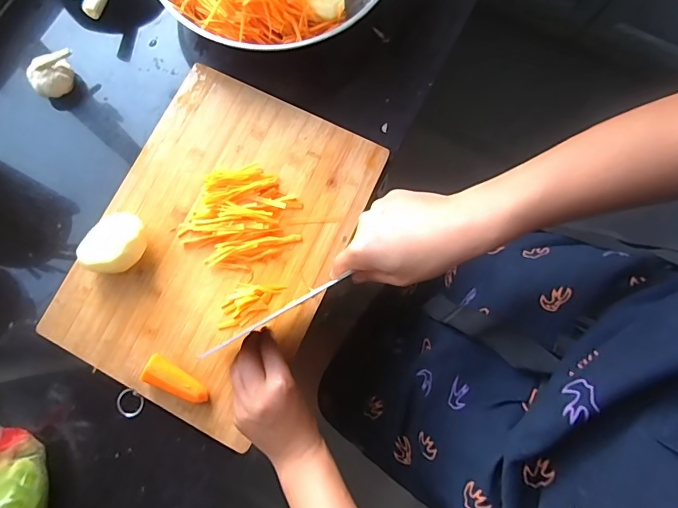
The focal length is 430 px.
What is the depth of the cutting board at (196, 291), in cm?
48.7
